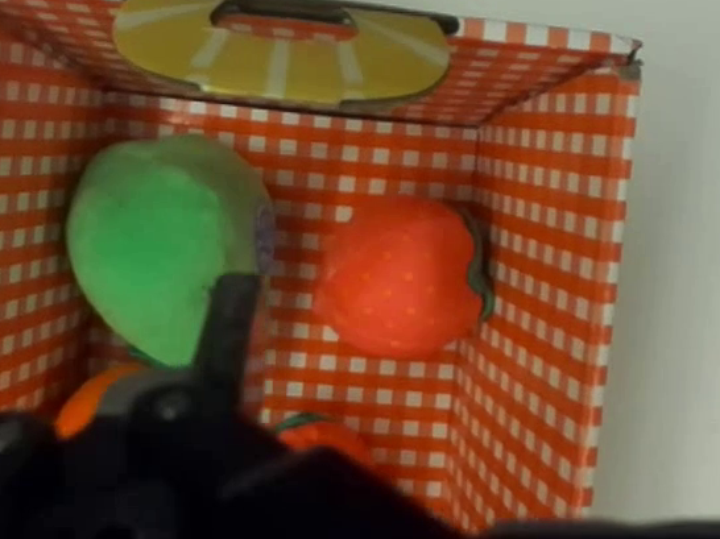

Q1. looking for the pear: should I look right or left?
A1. Left.

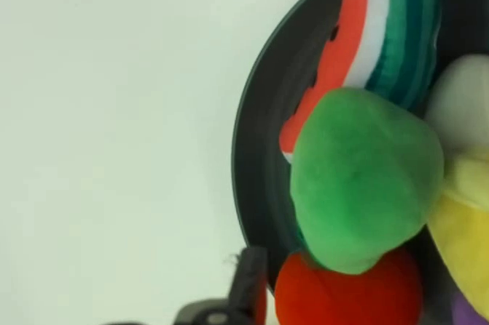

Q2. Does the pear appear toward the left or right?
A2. Right.

